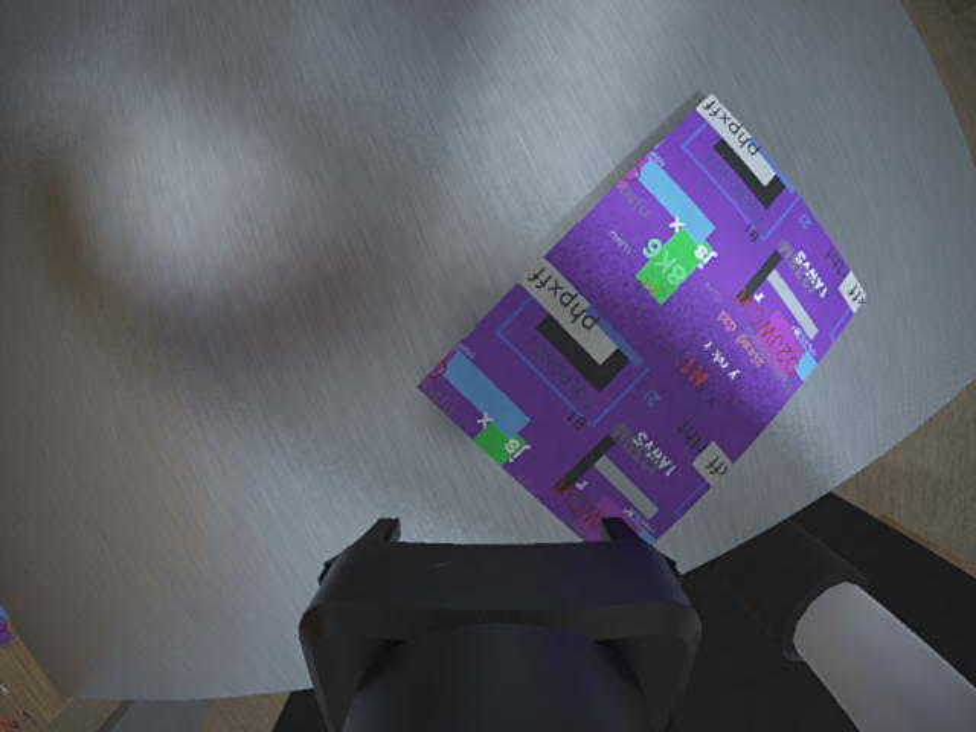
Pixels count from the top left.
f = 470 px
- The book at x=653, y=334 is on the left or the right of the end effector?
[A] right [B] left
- A
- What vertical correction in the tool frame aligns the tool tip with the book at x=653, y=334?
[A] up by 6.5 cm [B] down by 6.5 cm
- A
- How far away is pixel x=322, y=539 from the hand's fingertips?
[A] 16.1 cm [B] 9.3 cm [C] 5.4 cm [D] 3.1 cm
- A
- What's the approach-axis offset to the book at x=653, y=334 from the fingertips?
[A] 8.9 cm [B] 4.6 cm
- A
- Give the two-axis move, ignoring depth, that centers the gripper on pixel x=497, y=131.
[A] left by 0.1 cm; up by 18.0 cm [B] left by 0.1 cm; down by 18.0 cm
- A
